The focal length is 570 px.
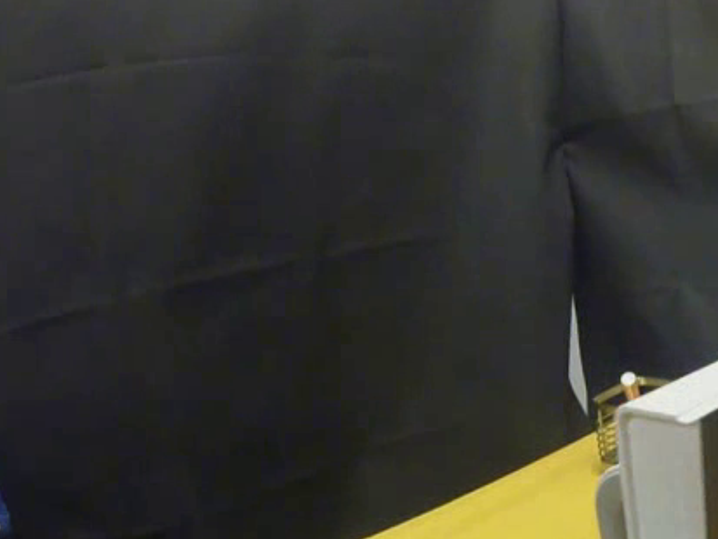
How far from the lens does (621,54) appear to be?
36.52 inches

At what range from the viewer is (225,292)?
2.717 ft

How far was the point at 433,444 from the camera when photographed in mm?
905

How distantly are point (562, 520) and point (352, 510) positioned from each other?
46.5 cm

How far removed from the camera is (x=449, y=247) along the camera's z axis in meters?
0.935

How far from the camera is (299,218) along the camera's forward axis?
34.11 inches

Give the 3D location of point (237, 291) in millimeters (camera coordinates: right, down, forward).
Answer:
(-184, 29, 833)

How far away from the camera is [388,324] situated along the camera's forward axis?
89.8 cm

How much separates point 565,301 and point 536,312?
70 mm

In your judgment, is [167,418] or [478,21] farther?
[478,21]

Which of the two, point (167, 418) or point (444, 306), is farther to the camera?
point (444, 306)

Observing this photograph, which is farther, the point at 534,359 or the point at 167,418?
the point at 534,359

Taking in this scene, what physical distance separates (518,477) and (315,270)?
0.455 m

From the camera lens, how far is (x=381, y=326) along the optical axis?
89.6cm

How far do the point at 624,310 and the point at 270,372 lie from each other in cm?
63.8

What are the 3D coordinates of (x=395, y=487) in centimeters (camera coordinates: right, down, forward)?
(3.8, 40.1, 88.0)

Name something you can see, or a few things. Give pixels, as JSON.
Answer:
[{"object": "small basket", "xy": [619, 409]}]

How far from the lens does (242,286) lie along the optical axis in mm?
837
